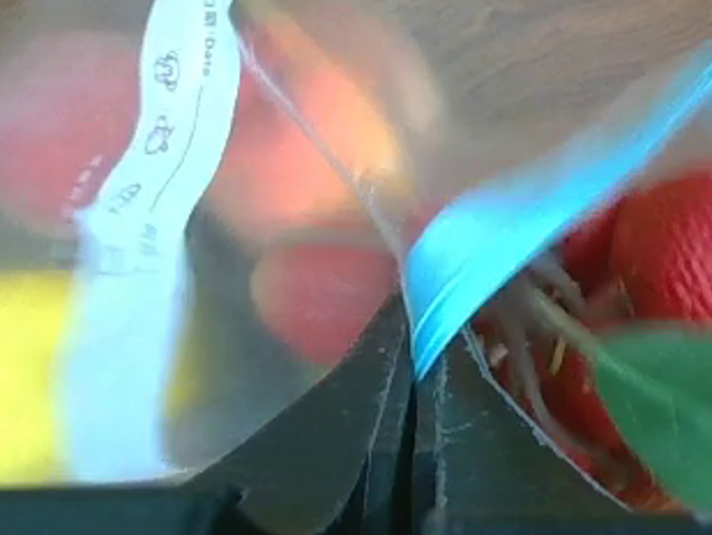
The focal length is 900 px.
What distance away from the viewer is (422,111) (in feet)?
1.407

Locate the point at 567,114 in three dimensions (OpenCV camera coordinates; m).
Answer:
(0.109, -0.078, 0.447)

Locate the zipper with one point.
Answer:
[577,183]

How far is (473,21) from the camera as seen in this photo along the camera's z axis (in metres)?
0.433

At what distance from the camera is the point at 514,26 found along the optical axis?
43.8 centimetres

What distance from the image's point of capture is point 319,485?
80 mm

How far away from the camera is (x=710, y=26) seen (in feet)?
1.521

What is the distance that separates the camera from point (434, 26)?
42.9cm

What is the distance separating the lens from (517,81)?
440mm

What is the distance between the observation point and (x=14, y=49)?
1.277 ft

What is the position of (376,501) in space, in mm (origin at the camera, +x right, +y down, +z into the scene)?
(2, 20, 80)

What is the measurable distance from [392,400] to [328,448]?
0.050 ft
